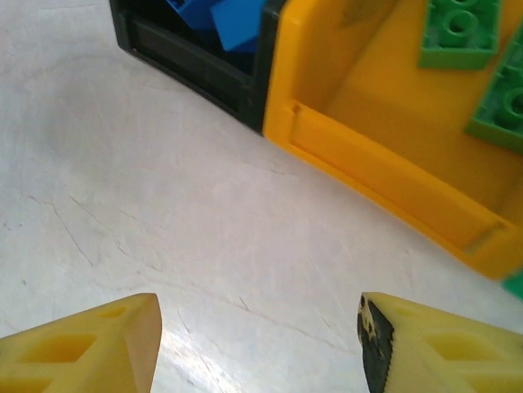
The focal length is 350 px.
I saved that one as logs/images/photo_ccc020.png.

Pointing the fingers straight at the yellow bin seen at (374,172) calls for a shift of 2.0 inches to the right and 0.3 inches up.
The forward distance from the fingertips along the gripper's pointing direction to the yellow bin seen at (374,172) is 2.8 inches.
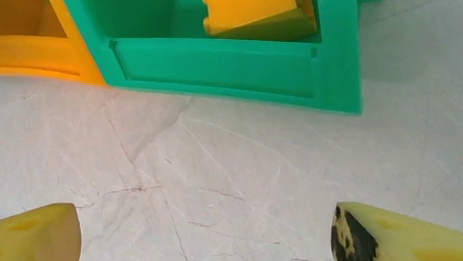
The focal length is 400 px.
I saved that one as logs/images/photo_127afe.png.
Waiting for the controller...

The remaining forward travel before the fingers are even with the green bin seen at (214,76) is 3.1 inches.
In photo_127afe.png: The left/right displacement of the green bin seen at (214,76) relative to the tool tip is 0.2 inches to the right.
